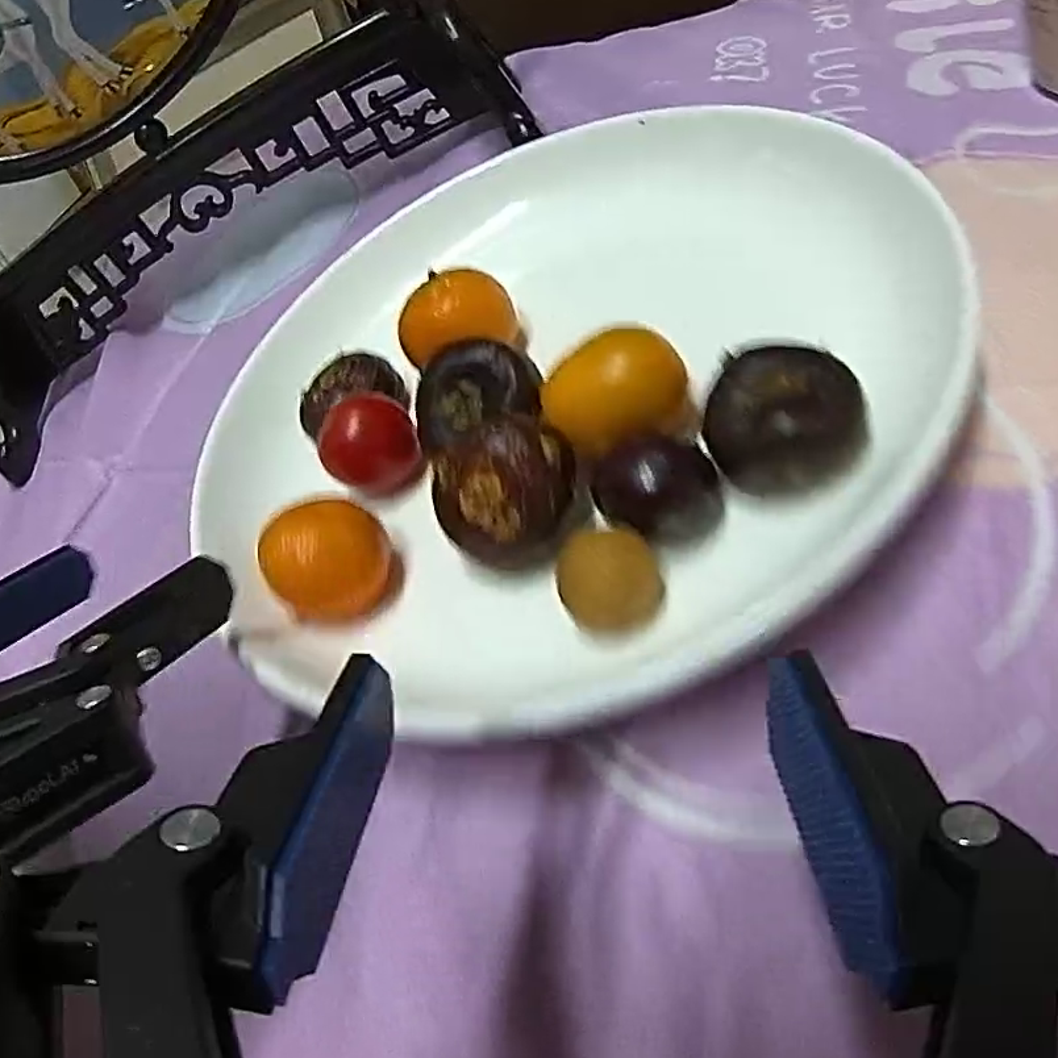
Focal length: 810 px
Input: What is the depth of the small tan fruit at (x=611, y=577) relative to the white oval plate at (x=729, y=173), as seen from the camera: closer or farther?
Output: closer
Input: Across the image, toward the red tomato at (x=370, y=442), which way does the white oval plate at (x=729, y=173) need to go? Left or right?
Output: left
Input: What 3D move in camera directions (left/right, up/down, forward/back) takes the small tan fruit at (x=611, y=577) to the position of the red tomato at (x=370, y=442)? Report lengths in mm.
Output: left: 72 millimetres, up: 32 millimetres, forward: 63 millimetres
